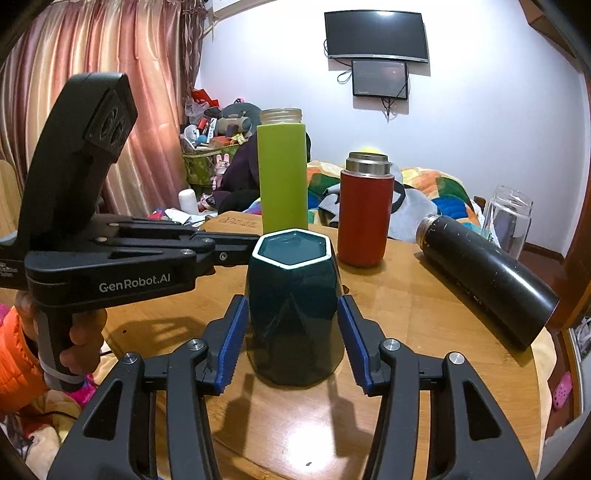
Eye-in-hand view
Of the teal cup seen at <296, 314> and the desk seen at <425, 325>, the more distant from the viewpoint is the desk.
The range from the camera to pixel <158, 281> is 3.4 inches.
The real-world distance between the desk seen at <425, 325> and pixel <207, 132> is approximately 81.0 inches.
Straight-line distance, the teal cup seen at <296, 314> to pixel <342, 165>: 70.8 inches.
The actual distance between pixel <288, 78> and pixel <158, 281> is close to 78.3 inches.
